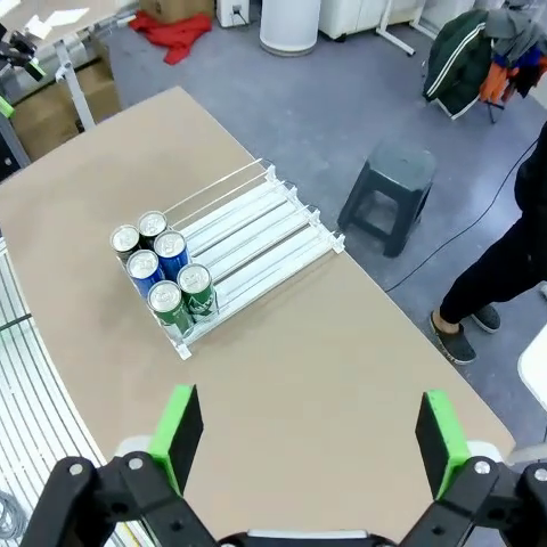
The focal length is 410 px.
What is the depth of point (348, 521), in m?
0.591
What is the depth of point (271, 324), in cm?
73.4
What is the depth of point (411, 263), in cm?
185.3
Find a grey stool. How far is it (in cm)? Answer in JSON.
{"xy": [394, 187], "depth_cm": 154.2}
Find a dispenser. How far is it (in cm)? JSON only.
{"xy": [258, 228], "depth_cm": 81.5}
